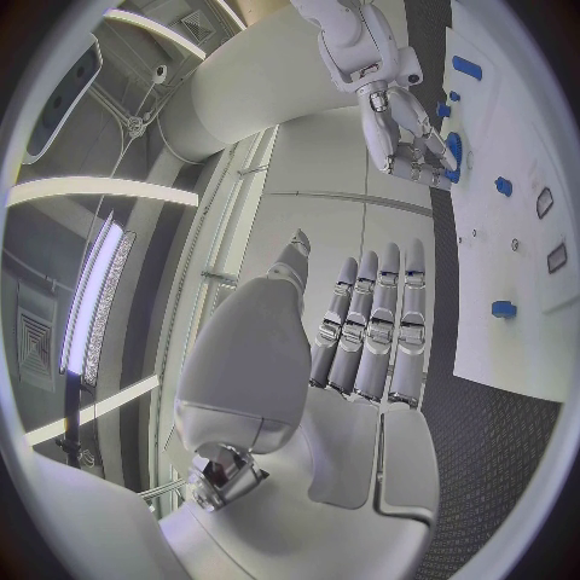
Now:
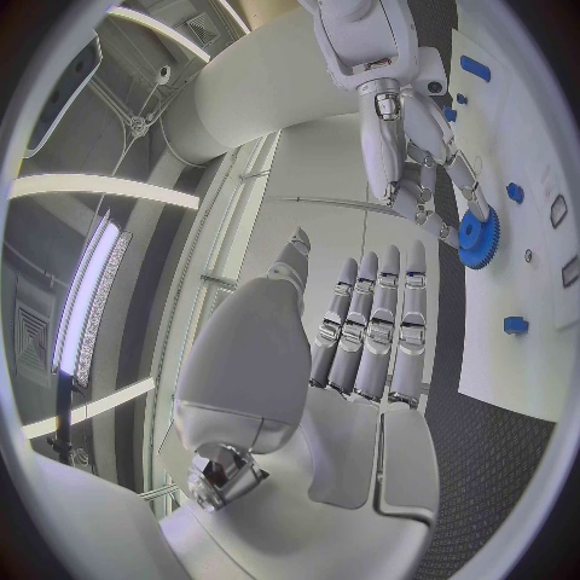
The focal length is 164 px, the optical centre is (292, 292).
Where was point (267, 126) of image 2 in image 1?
[265, 121]
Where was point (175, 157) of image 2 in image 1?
[173, 155]
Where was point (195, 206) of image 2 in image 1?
[194, 203]
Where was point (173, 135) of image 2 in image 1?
[170, 134]
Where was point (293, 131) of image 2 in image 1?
[290, 125]
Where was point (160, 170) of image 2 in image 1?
[158, 169]
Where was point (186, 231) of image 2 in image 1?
[186, 229]
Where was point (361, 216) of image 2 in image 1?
[360, 213]
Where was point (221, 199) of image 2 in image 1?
[220, 196]
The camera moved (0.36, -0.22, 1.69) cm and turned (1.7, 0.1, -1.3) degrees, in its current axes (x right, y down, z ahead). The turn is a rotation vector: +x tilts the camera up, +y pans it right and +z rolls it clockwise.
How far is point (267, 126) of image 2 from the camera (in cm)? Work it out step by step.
In image 1: (265, 121)
Lens distortion: too large to triangulate
Depth ≈ 125.5 cm
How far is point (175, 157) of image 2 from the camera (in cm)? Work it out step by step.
In image 1: (173, 155)
Lens distortion: too large to triangulate
Depth ≈ 165.4 cm
